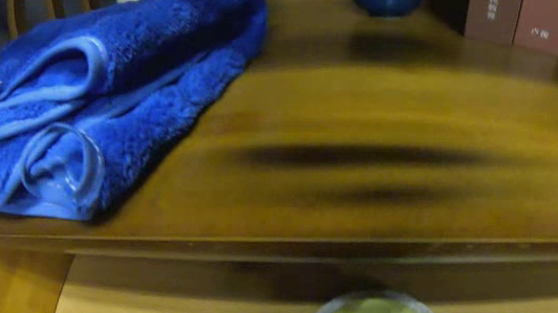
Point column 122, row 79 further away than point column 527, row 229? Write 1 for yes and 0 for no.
1
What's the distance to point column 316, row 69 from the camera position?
About 172 mm.
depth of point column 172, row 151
About 131 mm from the camera.
